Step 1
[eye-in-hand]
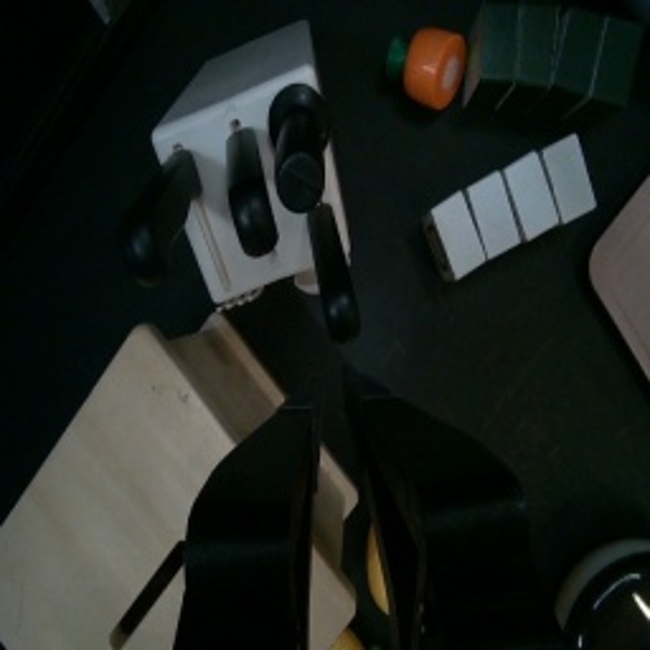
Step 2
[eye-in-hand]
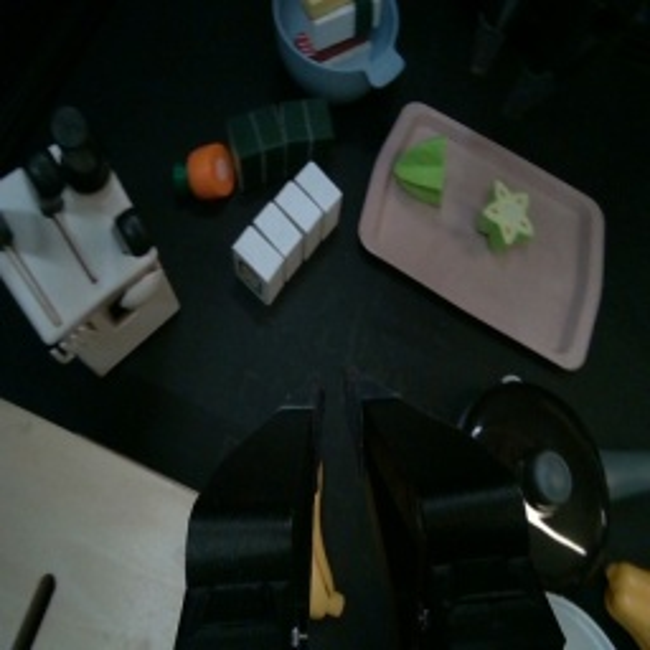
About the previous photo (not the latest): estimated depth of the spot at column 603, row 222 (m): 0.256
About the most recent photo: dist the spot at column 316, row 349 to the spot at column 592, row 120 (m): 0.347
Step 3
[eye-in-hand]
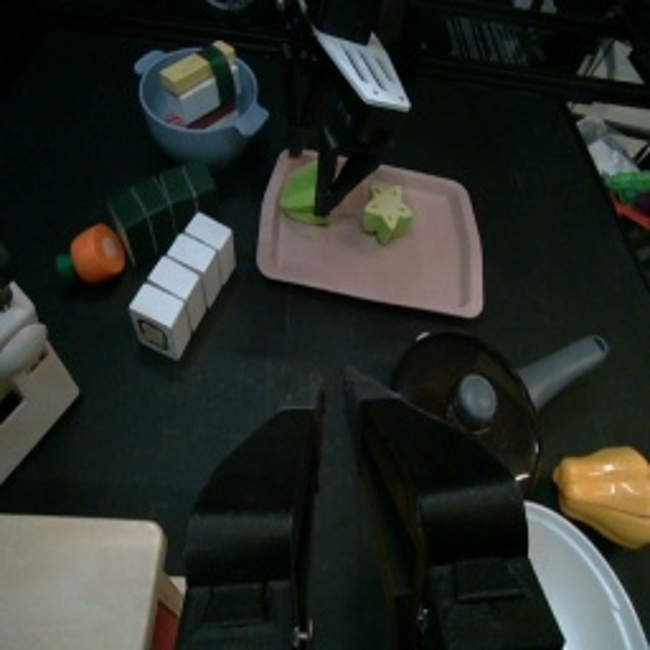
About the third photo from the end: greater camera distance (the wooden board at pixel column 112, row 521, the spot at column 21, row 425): spot at column 21, row 425
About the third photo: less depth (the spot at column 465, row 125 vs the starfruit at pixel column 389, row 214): starfruit at pixel column 389, row 214
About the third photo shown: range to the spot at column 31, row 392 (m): 0.250
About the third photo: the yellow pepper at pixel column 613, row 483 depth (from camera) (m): 0.260
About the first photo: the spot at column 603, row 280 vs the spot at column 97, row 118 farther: spot at column 97, row 118
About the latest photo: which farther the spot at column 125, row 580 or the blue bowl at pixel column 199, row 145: blue bowl at pixel column 199, row 145
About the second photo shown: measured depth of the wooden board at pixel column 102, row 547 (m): 0.177
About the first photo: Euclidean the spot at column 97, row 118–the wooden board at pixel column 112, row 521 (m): 0.222
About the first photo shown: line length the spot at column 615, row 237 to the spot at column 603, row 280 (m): 0.021
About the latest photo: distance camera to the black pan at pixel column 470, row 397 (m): 0.253
